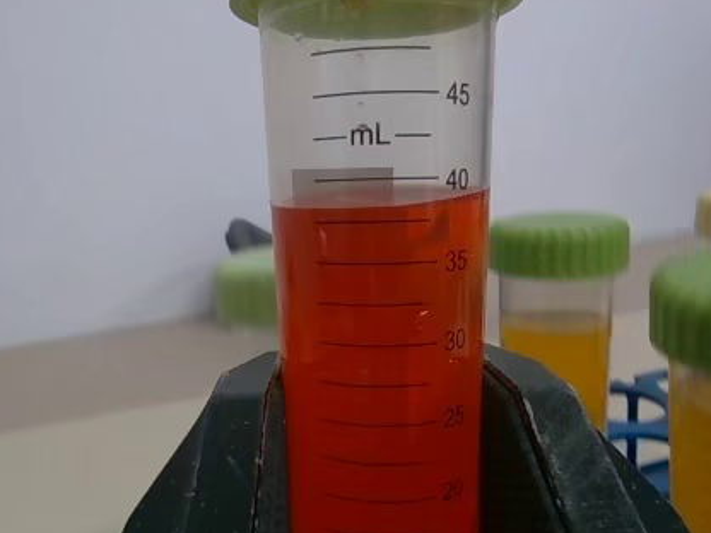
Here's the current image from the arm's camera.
camera range to the red tube at column 381, row 395: 0.080 metres
camera-to-spot at pixel column 689, row 284 distance: 0.132 metres
depth at the spot at pixel column 366, row 132: 0.076 metres
closest to lens, the spot at pixel column 611, row 474 or the spot at pixel column 677, row 474: the spot at pixel column 611, row 474
depth of the spot at pixel column 576, row 518: 0.061 metres
the spot at pixel column 428, row 474 observed depth: 0.083 metres
distance from the spot at pixel column 428, row 474 to the red tube at column 381, row 395: 0.012 metres
estimated depth of the spot at pixel column 387, row 202: 0.077 metres
